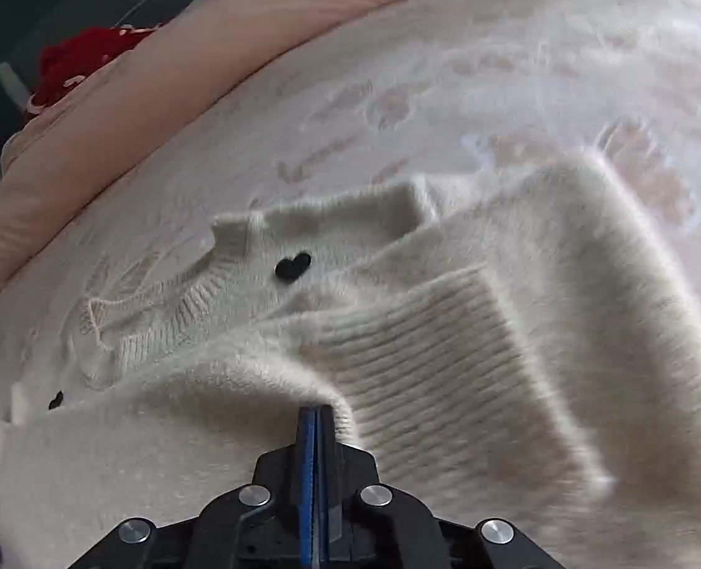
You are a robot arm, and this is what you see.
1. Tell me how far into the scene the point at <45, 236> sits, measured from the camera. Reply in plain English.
547 millimeters, roughly.
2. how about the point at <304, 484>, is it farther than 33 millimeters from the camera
yes
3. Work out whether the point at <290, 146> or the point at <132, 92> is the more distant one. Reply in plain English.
The point at <132, 92> lies farther out.
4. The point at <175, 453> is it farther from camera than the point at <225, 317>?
no
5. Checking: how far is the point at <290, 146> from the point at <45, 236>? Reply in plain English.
Around 569 millimeters, point to point.
